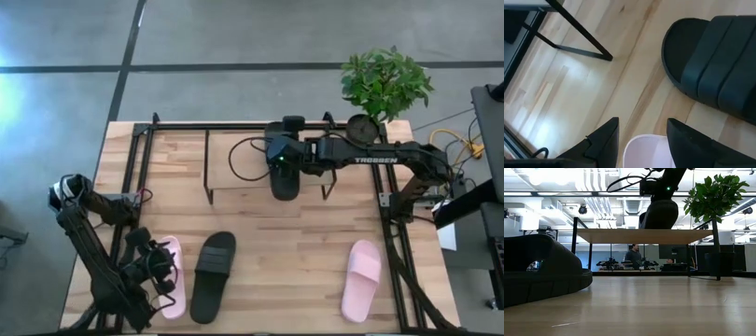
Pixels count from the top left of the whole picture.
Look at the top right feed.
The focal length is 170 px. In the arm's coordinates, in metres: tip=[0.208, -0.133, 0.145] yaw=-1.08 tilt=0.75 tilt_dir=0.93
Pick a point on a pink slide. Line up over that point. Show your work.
Pink slide: at (645, 159)
Spot straight below the gripper: (674, 138)
Gap right in the image: about -0.038 m
Gap up in the image: about -0.028 m
Image right, in the arm's axes = (cos(yaw), sin(yaw)) = (cos(-1.08), sin(-1.08)) = (0.471, -0.882)
Image up, in the arm's axes = (-sin(yaw), cos(yaw)) = (0.882, 0.471)
Move = gap right * image right + gap up * image up = -0.038 * (0.471, -0.882) + (-0.028) * (0.882, 0.471) = (-0.043, 0.020) m
New position = tip + move = (0.208, -0.133) + (-0.043, 0.020) = (0.165, -0.113) m
Distance to move = sqrt((-0.043)^2 + 0.020^2) = 0.047 m
Lined up before the move (within 0.02 m)? 0.047 >= 0.02, so no
